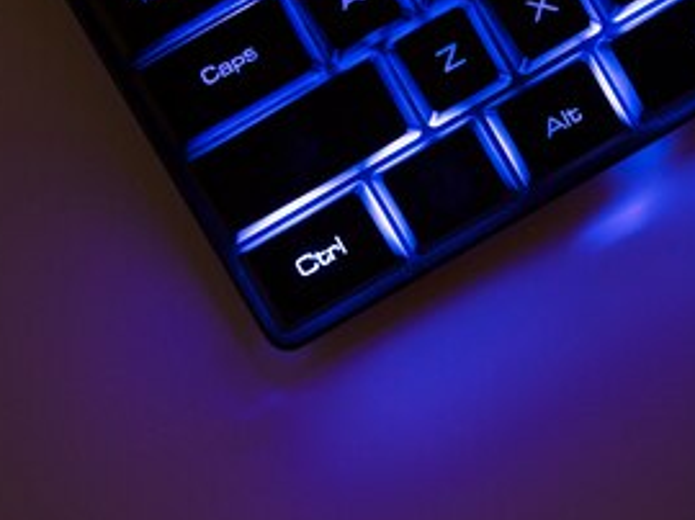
Can you estimate how far the a key at (299, 145) is from the ctrl key at (320, 263)? Report lengths in centimeters. Roughly is fine. Digits only.
=> 2
What would the a key at (299, 145) measure tip to tip? Report lengths in centimeters. Roughly is fine. Digits only.
=> 4
What's the distance from my viewpoint to the ctrl key at (320, 263)? Report lengths in centimeters. Roughly is fine. Digits only.
=> 44
Depth to the a key at (299, 145), please. Report lengths in centimeters. Roughly is fine. Digits only.
=> 43
